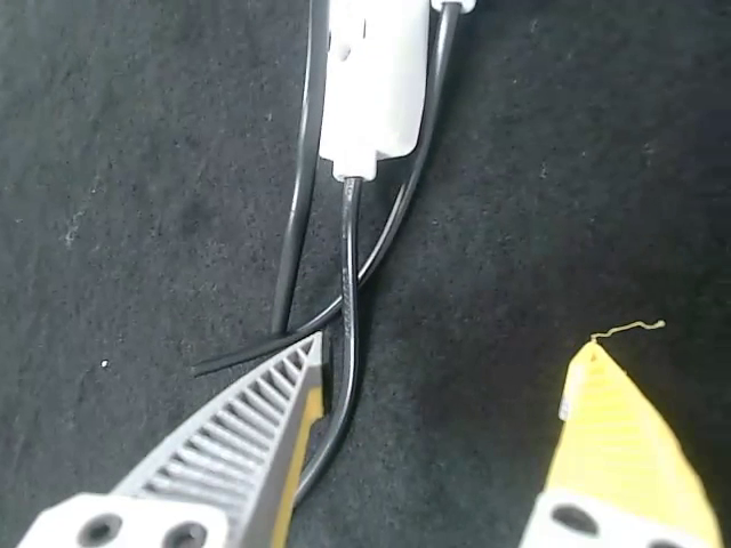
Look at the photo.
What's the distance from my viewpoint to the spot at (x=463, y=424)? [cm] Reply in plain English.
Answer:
The depth of the spot at (x=463, y=424) is 13.6 cm.
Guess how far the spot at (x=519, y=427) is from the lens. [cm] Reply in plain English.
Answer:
The camera sees the spot at (x=519, y=427) at a depth of 13.1 cm.
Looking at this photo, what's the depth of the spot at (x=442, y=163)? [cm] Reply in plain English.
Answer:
The spot at (x=442, y=163) sits 14.6 cm from the camera.
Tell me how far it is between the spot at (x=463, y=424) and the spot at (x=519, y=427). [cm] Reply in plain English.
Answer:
The vector from the spot at (x=463, y=424) to the spot at (x=519, y=427) has a length of 1.4 cm.
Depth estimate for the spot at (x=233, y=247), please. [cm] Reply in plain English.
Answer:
Looking through the camera, the spot at (x=233, y=247) is about 17.0 cm away.
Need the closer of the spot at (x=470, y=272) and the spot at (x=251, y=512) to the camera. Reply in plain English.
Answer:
Weighing the spot at (x=470, y=272) against the spot at (x=251, y=512) for camera distance, the nearer is the spot at (x=251, y=512).
